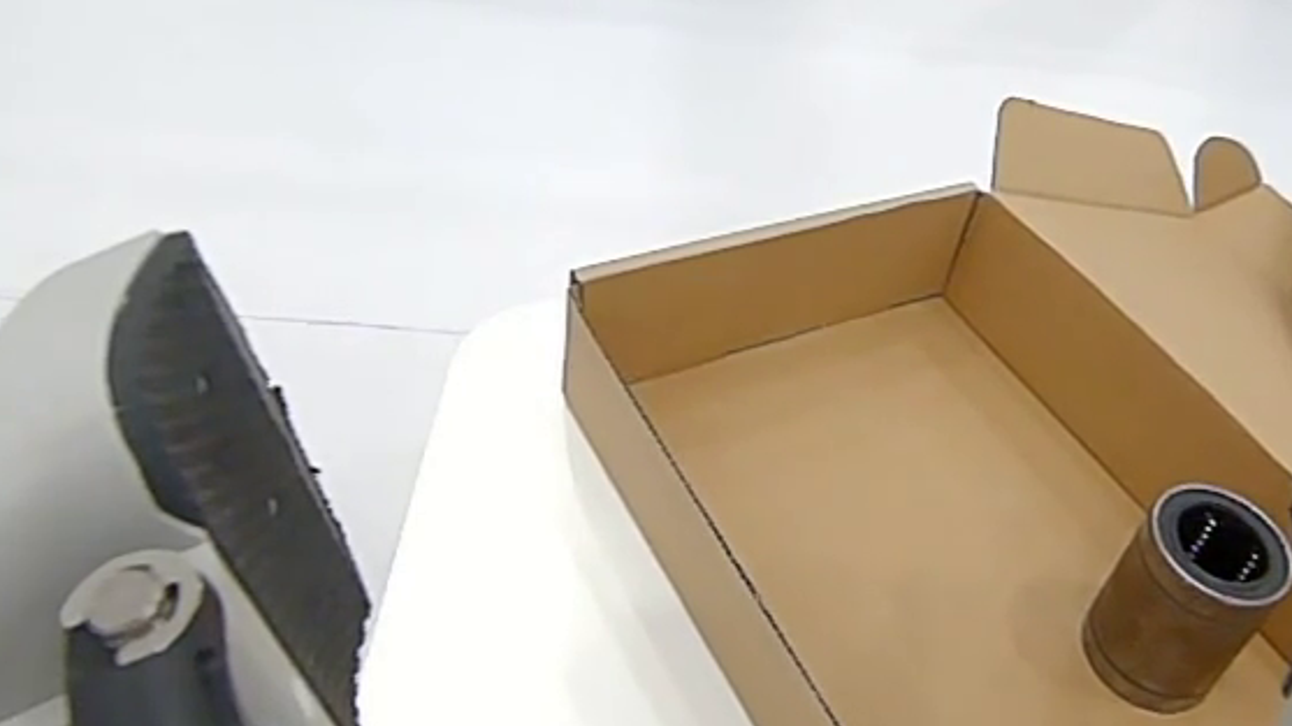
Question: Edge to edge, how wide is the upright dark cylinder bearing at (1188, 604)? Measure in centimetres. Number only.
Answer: 4.9

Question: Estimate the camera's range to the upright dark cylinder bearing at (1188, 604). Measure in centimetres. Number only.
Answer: 36.5

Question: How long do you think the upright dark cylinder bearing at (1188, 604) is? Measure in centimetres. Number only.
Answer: 8.4

